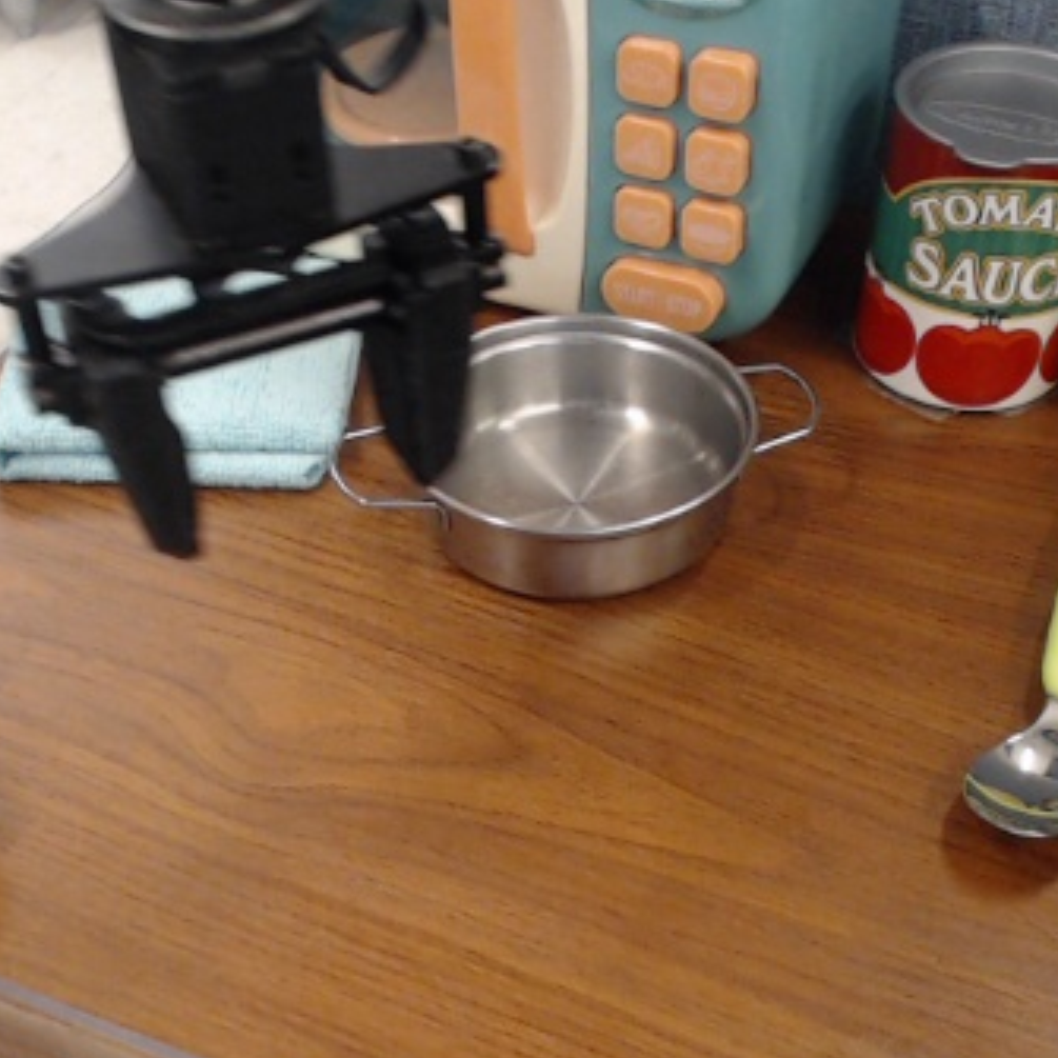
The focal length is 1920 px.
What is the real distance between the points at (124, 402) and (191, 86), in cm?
6.2
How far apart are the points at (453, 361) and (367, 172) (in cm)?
4.1
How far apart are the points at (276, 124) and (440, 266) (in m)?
0.05
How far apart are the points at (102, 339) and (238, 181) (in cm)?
4.1
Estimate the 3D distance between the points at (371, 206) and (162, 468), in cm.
6.5
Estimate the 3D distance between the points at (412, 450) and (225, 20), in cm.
11.0
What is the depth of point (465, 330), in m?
0.39
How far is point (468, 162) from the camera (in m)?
0.38
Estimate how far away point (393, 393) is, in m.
0.41
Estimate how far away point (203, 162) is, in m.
0.34
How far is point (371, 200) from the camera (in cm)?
37.1
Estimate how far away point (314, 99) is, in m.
0.34
